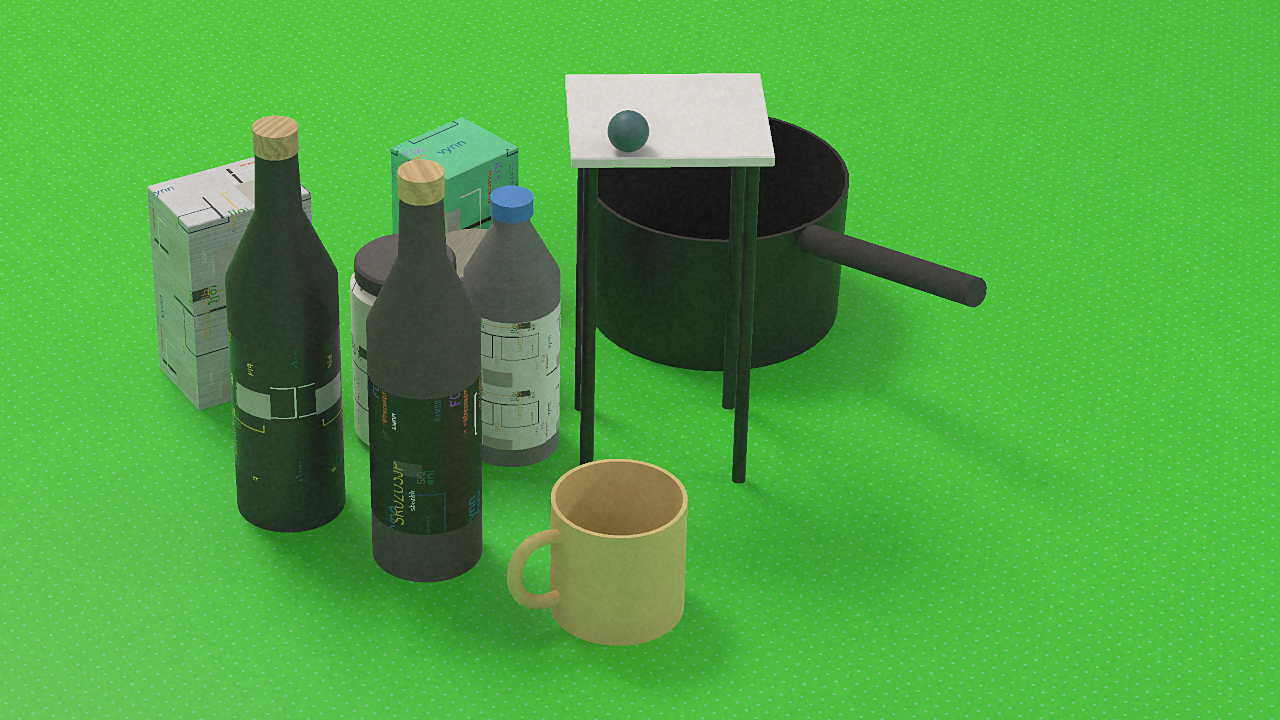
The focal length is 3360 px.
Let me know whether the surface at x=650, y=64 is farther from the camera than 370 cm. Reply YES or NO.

NO

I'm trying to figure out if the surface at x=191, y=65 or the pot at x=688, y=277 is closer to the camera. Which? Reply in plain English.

In this photo, of the surface at x=191, y=65 and the pot at x=688, y=277, the one closer to the camera is the pot at x=688, y=277.

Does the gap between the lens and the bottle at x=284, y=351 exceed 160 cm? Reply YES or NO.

YES

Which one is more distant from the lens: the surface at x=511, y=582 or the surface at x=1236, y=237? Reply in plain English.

Between the surface at x=511, y=582 and the surface at x=1236, y=237, the greater distance from the camera belongs to the surface at x=1236, y=237.

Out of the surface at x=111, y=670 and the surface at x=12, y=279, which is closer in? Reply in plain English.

Of the surface at x=12, y=279 and the surface at x=111, y=670, the one nearer the lens is the surface at x=111, y=670.

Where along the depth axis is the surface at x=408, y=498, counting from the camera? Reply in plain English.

The distance from the camera to the surface at x=408, y=498 is 226 cm.

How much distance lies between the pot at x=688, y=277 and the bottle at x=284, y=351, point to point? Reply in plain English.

Between the pot at x=688, y=277 and the bottle at x=284, y=351, the distance is 36 cm.

